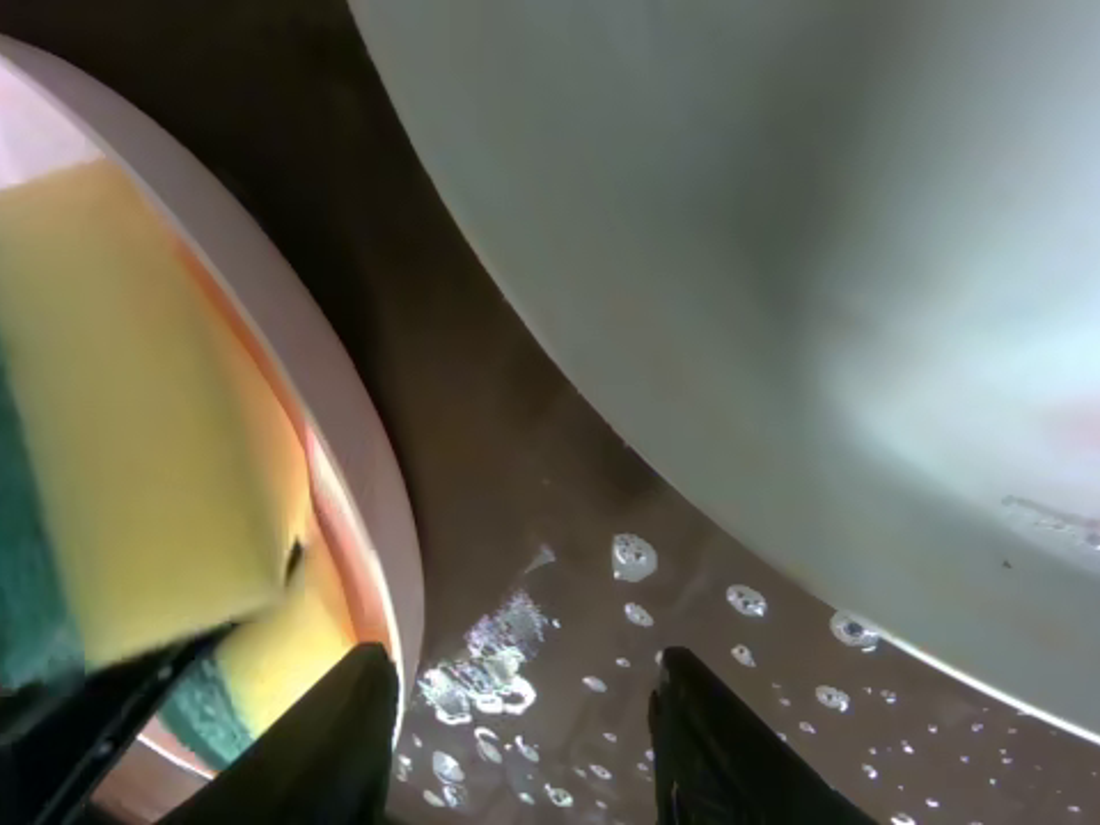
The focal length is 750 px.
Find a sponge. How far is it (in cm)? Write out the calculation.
Pixel: (108, 477)
Opposite edges: (9, 189), (161, 643)
Span in the image = sqrt((161 - 9)**2 + (643 - 189)**2) = 479 px
True span ~ 6.4 cm
Distance = focal length * true span / span in the image = 750 * 6.4 / 479 = 10.0 cm
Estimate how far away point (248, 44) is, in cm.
10.8
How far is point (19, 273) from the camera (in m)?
0.09
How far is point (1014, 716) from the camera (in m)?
0.10
